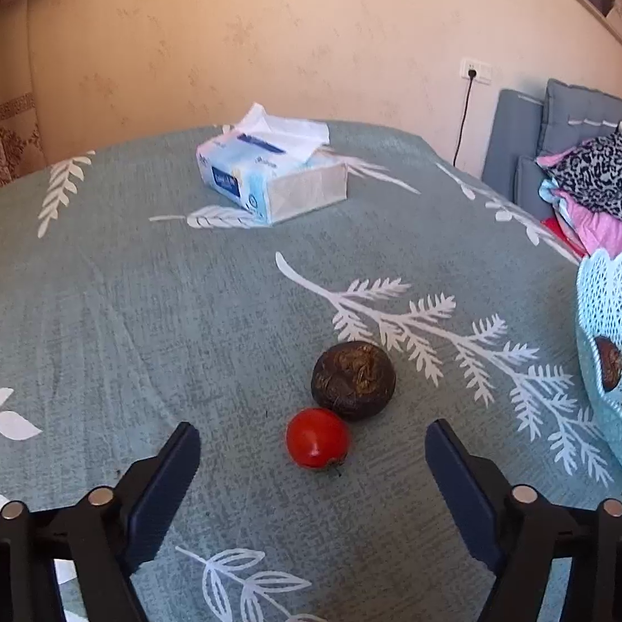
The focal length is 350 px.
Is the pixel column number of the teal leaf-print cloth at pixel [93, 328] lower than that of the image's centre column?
yes
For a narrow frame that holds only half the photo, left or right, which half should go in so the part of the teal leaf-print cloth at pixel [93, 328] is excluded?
right
